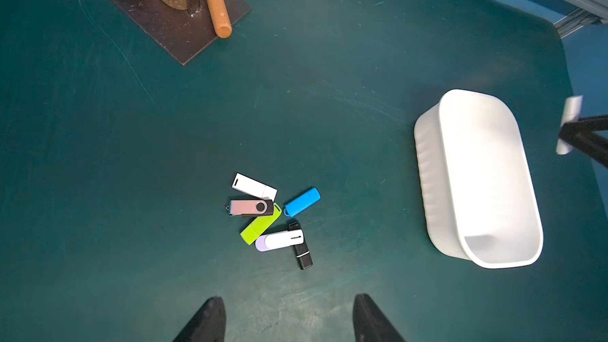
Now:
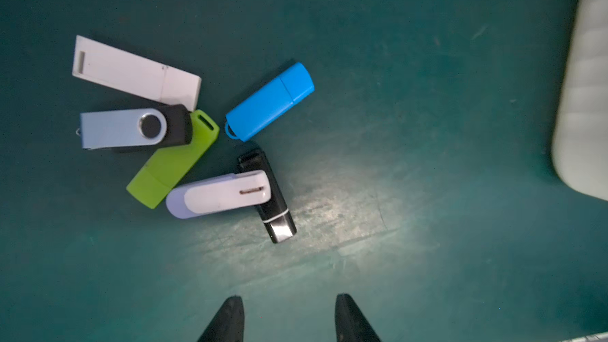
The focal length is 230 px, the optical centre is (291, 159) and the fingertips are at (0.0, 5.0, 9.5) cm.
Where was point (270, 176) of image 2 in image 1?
[302, 232]
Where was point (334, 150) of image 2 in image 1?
[328, 226]
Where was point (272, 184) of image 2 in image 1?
[303, 236]
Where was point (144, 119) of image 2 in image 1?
[258, 204]
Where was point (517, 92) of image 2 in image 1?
[404, 205]
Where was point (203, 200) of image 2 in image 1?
[273, 241]
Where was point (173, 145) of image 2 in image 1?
[266, 215]
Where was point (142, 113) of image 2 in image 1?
[257, 201]
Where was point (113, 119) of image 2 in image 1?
[245, 203]
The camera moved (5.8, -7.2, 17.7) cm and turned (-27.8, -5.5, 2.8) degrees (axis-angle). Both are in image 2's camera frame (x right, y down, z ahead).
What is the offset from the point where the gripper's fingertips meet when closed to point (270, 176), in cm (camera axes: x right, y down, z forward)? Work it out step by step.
In image 1: (302, 232)
Lens distortion: small, but non-square pixels can throw off triangulation
Depth by eye ≈ 13.8 cm
Right of the camera = (x - centre x) × depth / focal length = (270 - 291) × 13.8 / 230 = -1.3 cm
Down from the camera = (y - centre y) × depth / focal length = (176 - 159) × 13.8 / 230 = 1.0 cm
Offset = (right, down, depth) - fingertips = (-1.3, 1.0, 13.8) - (0.0, 5.0, 9.5) = (-1.3, -4.0, 4.3) cm
Would closing now pinch that exact spot? no
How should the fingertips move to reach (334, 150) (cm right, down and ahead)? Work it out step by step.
In image 1: (328, 226)
Lens distortion: small, but non-square pixels can throw off triangulation
Depth by eye ≈ 14.8 cm
Right of the camera = (x - centre x) × depth / focal length = (334 - 291) × 14.8 / 230 = 2.8 cm
Down from the camera = (y - centre y) × depth / focal length = (150 - 159) × 14.8 / 230 = -0.6 cm
Offset = (right, down, depth) - fingertips = (2.8, -0.6, 14.8) - (0.0, 5.0, 9.5) = (2.8, -5.6, 5.3) cm
Would closing now pinch that exact spot? no
